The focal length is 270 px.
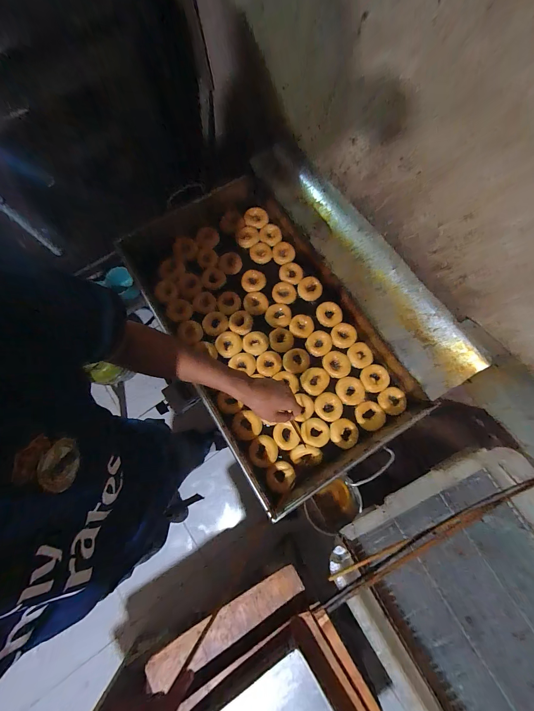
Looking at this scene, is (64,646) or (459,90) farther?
(64,646)

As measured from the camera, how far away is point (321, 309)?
0.81m

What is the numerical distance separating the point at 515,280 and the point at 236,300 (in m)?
0.63

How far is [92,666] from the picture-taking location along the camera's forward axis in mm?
1177

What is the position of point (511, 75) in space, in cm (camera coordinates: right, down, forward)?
(29.9, -34.2, 33.5)

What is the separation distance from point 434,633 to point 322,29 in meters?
1.31

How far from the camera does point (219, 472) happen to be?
4.549 ft

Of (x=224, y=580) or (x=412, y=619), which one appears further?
(x=224, y=580)

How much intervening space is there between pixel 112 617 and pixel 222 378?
1.58 meters

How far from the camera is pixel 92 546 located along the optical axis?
32.7 centimetres

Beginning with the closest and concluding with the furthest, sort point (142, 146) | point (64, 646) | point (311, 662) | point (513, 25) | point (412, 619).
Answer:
point (513, 25)
point (311, 662)
point (412, 619)
point (142, 146)
point (64, 646)

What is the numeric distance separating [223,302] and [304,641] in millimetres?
830

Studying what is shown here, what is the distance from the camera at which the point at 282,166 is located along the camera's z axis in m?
0.82

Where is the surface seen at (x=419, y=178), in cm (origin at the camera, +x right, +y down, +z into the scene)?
(28.8, -33.4, 51.8)

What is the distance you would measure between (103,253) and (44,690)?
1779 mm

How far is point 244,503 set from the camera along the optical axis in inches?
53.63

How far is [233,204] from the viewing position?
84.5 cm

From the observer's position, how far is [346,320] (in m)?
0.80

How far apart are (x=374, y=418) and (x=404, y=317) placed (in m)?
0.27

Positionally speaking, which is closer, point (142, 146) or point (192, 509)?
point (142, 146)

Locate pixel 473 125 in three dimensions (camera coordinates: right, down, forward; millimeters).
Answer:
(299, -334, 399)

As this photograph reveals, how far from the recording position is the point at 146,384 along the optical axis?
1.50 meters

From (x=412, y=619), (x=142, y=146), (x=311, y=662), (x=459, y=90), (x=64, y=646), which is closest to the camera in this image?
(x=459, y=90)
